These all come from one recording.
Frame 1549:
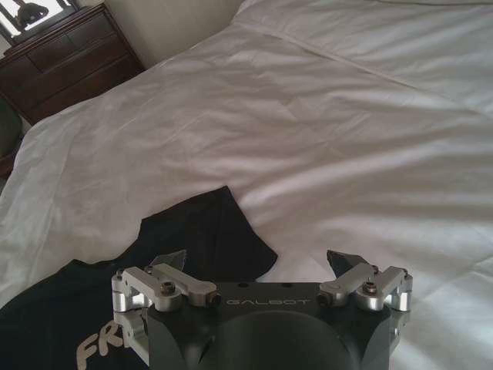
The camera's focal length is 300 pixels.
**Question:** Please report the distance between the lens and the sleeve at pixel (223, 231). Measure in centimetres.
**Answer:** I'd estimate 51.8 centimeters.

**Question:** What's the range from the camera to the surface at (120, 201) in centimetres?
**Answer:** It's 69.6 centimeters away.

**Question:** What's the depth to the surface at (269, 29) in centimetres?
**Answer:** 111.6 centimeters.

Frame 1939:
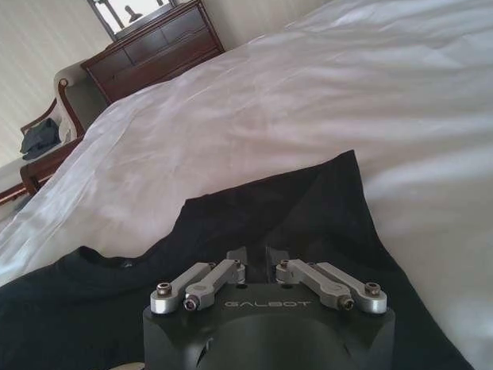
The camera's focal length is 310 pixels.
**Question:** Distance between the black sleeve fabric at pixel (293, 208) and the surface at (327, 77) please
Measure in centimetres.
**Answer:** 31.5 centimeters

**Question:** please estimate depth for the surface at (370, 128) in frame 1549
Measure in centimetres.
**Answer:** 55.2 centimeters from the camera.

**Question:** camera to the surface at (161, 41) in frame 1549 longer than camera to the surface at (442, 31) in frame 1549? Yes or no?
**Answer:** yes

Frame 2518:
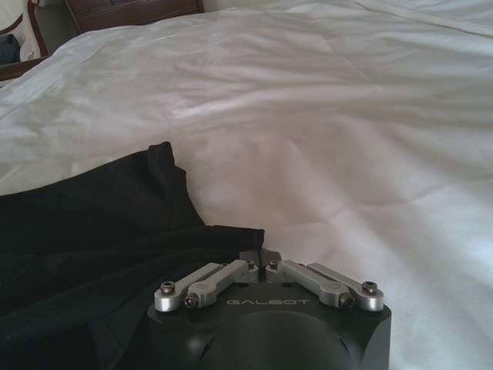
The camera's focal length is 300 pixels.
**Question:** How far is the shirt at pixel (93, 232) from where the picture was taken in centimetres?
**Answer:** Roughly 28.7 centimeters.

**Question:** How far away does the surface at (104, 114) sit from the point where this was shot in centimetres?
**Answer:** Estimated at 53.6 centimeters.

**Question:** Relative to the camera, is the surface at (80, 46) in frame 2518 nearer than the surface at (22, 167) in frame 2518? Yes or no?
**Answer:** no

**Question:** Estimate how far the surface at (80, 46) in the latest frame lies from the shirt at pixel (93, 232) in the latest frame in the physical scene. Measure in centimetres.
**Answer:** About 121.1 centimeters.

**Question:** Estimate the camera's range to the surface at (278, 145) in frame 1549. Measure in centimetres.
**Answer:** About 62.6 centimeters.

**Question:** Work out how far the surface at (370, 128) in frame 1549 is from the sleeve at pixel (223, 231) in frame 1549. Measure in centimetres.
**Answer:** Straight line: 32.5 centimeters.

